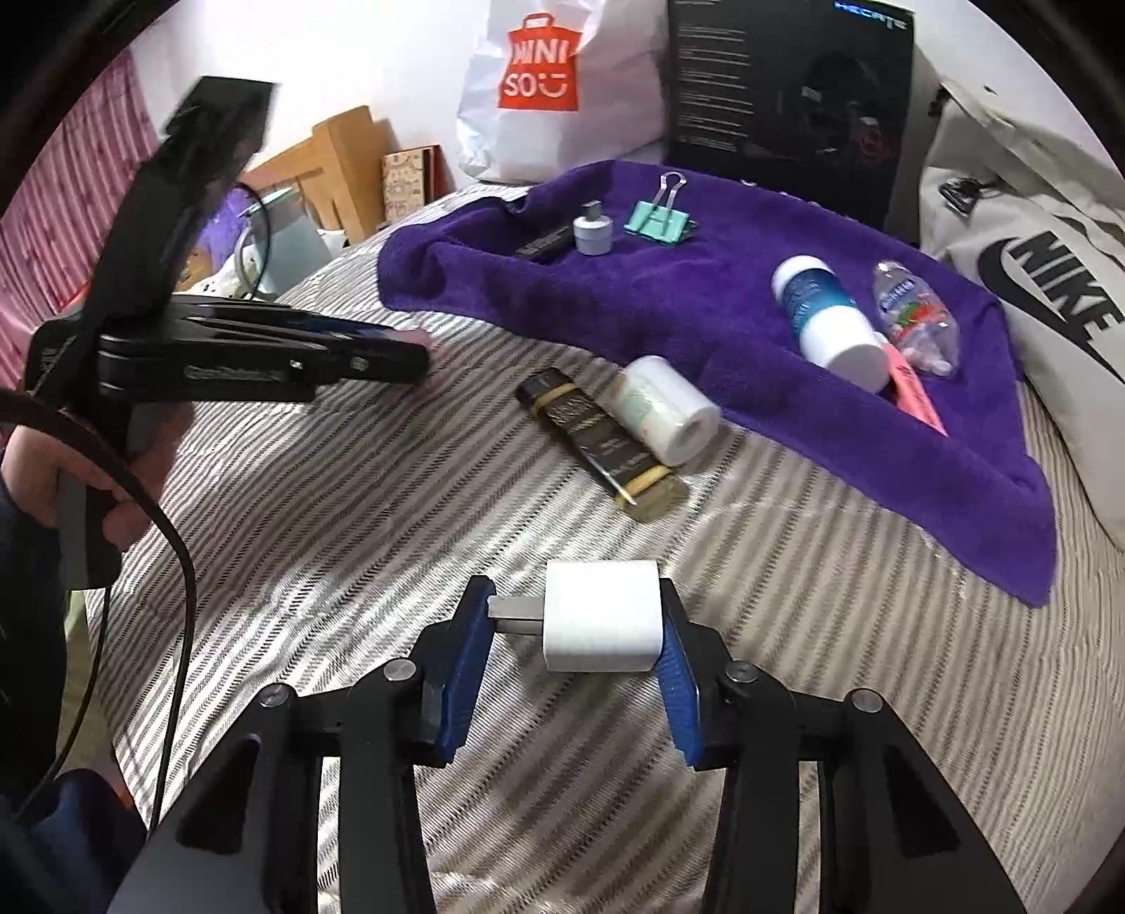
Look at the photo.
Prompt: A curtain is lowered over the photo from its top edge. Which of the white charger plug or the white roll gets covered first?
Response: the white roll

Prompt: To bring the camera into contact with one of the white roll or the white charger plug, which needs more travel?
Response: the white roll

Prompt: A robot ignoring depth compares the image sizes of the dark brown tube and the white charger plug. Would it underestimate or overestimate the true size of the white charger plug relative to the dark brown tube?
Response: overestimate

